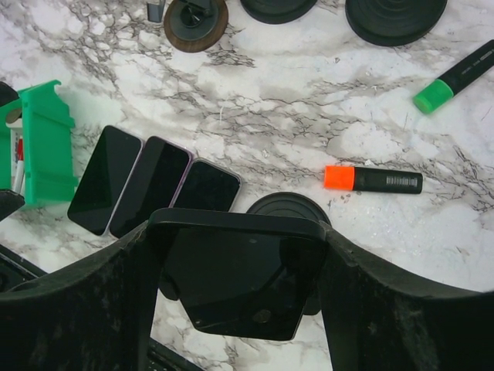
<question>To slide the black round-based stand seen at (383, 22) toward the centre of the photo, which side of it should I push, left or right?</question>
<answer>Right</answer>
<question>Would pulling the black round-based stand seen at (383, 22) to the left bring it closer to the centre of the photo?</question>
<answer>Yes</answer>
